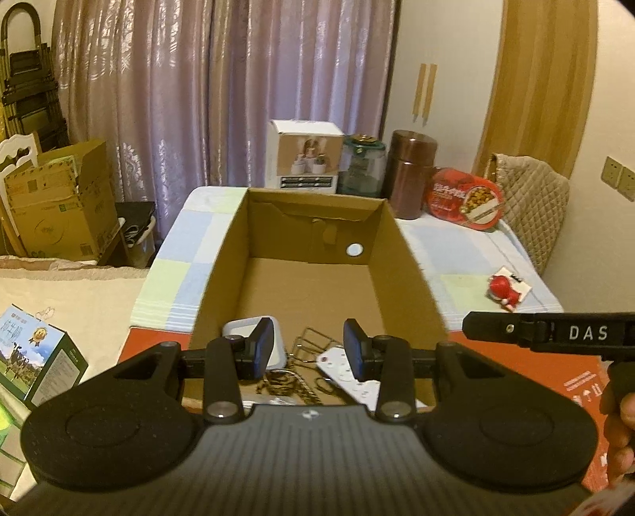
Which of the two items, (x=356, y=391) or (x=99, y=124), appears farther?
(x=99, y=124)

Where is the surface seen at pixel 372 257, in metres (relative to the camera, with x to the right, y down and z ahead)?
(0.103, 0.007, 0.485)

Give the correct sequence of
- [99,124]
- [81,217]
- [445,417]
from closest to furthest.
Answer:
1. [445,417]
2. [81,217]
3. [99,124]

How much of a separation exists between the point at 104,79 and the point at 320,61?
114.5 cm

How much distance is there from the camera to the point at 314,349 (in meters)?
0.363

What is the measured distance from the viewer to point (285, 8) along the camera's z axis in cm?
104.9

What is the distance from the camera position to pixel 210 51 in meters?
1.113

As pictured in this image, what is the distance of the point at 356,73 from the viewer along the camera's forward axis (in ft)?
4.229

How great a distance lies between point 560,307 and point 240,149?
1.464 m

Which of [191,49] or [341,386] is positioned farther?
[191,49]

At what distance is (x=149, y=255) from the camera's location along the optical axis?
4.878ft

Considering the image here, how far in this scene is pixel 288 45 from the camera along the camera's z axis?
3.818 ft

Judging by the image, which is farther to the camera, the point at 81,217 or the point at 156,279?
the point at 81,217

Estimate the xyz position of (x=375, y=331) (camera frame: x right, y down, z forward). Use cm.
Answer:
(9.1, 11.0, 39.5)

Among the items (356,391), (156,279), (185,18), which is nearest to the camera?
(356,391)

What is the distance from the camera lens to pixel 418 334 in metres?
0.289

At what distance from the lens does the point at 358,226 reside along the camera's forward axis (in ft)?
1.525

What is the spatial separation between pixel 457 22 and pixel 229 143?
3.833 ft

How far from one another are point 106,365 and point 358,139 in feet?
2.561

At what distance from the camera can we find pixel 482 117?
2.201ft

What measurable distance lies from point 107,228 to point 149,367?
1199 millimetres

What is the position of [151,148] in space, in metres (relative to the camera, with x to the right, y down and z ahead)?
(-0.867, -0.569, 1.389)

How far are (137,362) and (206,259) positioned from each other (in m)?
0.425
